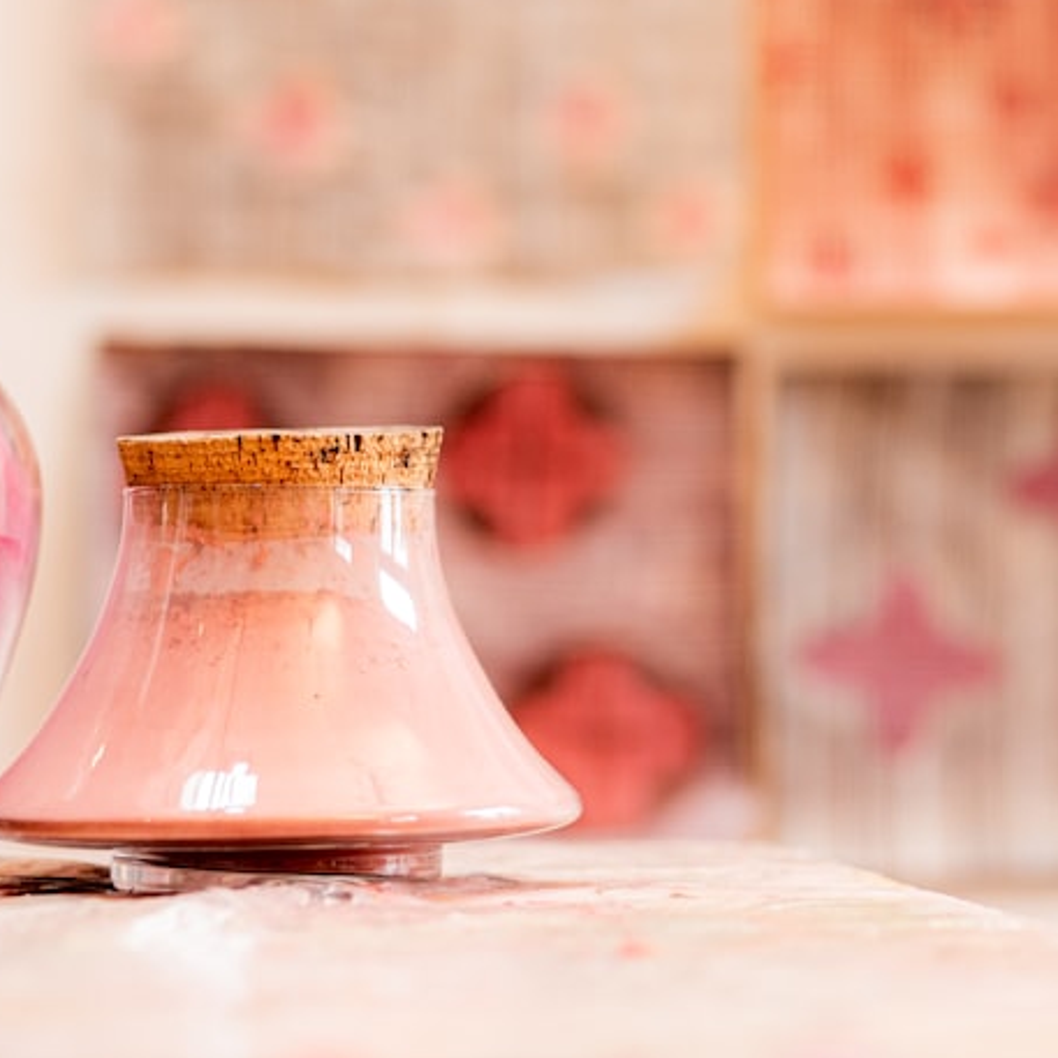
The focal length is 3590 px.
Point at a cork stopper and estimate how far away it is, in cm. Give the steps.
Position in the image: (285, 457)
Edge pixels: (121, 461), (441, 452)
Apparent size = sqrt((441 - 121)**2 + (461 - 452)**2) = 320 px
Real size ~ 7.5 cm
Depth = focal length * real size / apparent size = 3590 * 7.5 / 320 = 84.1 cm
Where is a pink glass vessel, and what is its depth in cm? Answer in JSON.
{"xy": [276, 674], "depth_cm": 82.8}
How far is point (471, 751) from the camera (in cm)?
84.0
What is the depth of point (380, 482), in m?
0.853
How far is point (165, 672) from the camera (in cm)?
83.2
